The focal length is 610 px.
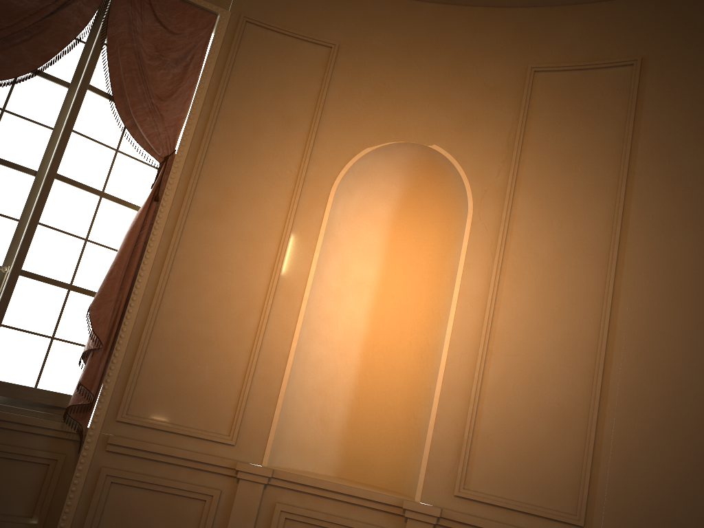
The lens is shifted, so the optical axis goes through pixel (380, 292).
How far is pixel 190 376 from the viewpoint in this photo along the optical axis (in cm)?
370

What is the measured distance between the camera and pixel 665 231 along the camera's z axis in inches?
134

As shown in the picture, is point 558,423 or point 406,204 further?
point 406,204

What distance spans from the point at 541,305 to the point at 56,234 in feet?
9.66

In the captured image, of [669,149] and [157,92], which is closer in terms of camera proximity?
[669,149]

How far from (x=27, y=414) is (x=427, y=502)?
2.39 meters

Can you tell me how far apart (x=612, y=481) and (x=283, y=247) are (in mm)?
2356

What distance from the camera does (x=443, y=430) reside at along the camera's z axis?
11.7 feet

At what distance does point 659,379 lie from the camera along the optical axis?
3.18 metres

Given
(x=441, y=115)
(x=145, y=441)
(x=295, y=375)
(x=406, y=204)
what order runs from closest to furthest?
(x=145, y=441), (x=295, y=375), (x=441, y=115), (x=406, y=204)

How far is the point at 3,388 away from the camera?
3457mm

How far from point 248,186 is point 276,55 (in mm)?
984

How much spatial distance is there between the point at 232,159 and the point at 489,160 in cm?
169

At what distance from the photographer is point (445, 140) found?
4.10 m

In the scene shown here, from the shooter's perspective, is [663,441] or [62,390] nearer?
[663,441]

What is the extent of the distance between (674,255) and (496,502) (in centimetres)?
167

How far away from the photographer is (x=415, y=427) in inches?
154

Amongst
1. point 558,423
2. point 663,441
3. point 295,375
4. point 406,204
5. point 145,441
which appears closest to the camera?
point 663,441

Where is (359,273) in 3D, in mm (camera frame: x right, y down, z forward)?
(-144, -129, 4328)

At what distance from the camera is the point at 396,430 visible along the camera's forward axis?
13.2ft

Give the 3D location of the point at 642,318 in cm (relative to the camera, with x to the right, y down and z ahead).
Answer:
(143, 14, 332)

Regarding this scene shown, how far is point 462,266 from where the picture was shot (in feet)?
12.6

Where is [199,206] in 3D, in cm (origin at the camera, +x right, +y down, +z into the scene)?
(-116, -55, 391)
